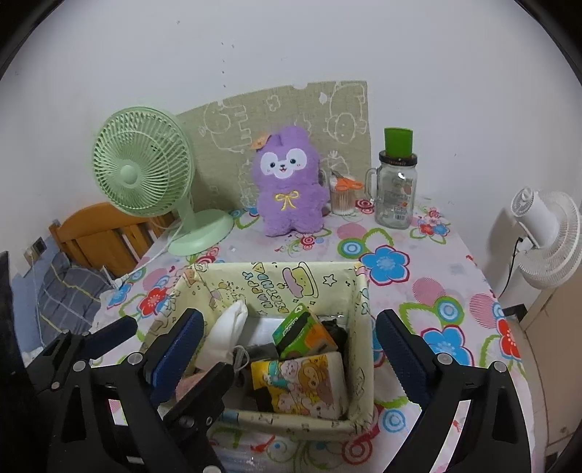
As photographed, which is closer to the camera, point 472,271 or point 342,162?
point 472,271

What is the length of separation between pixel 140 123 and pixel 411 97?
517 millimetres

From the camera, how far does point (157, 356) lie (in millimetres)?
68

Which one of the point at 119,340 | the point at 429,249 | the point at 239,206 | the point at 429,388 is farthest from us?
the point at 239,206

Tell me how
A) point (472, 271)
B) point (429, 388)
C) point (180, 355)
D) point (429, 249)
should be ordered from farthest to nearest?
1. point (429, 249)
2. point (472, 271)
3. point (180, 355)
4. point (429, 388)

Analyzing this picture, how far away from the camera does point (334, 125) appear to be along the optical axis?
41.7 cm

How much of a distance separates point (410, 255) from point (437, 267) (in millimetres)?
50

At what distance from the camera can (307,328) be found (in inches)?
7.74

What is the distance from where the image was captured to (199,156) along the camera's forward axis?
0.49m

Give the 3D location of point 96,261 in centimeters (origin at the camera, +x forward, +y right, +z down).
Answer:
(75.1, -88.9, 5.6)

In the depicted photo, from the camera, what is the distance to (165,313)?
19.3cm

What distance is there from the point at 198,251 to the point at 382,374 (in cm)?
39.5

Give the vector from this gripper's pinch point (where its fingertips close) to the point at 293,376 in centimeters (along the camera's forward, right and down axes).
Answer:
(1.6, 0.2, 5.7)

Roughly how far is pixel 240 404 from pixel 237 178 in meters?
0.48

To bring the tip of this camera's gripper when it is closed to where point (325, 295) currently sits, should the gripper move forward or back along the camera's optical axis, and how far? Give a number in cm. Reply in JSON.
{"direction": "forward", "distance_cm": 9.9}

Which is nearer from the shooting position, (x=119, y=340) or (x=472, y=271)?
(x=119, y=340)

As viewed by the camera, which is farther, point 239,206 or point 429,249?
point 239,206

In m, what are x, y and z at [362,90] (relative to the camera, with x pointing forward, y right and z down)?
(0.359, 0.151, -0.328)

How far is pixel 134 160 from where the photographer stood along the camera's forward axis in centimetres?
27.1

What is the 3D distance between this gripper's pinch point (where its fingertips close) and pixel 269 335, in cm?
14.4

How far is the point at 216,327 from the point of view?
0.20 metres

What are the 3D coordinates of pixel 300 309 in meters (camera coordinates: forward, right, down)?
(0.230, 0.012, 0.064)

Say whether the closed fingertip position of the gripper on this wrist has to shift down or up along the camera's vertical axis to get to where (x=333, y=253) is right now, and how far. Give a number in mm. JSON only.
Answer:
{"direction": "up", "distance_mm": 30}

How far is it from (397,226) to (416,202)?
14.1 cm

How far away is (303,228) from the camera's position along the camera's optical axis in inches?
16.50

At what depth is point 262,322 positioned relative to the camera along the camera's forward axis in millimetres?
268

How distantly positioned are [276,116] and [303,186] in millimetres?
180
